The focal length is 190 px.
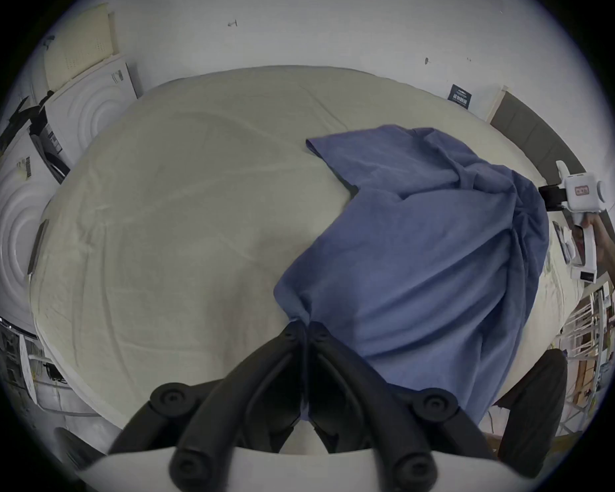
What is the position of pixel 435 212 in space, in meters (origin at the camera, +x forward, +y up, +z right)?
(0.175, 0.036, 0.140)

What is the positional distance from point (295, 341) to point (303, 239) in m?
0.091

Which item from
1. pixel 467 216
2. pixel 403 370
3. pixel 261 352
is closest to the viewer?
pixel 261 352

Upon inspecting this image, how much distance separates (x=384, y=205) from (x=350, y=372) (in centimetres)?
15.3

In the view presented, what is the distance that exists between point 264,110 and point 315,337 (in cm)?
35.2

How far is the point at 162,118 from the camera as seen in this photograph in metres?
0.290

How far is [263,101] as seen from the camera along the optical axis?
30.1 centimetres

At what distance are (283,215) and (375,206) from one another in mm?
87

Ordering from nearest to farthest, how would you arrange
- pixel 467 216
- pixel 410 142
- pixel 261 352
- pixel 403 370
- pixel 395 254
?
pixel 261 352
pixel 403 370
pixel 395 254
pixel 467 216
pixel 410 142

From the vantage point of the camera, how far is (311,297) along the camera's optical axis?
13.3cm

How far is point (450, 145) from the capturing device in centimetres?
23.4

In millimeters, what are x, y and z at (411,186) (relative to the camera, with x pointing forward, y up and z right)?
(190, 68, 120)

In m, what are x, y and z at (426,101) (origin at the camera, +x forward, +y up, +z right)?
(0.482, 0.552, 0.454)

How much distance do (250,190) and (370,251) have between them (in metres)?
0.131

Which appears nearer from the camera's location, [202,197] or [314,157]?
[202,197]

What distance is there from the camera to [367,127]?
264mm

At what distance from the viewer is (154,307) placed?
0.124m

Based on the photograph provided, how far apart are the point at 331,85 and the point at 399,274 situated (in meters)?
0.539

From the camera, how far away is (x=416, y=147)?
0.231 metres

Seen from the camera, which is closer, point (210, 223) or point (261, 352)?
point (261, 352)

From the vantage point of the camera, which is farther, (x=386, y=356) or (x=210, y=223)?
(x=210, y=223)

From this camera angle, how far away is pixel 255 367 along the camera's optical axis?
6.4 cm

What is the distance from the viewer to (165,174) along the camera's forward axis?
0.639 feet
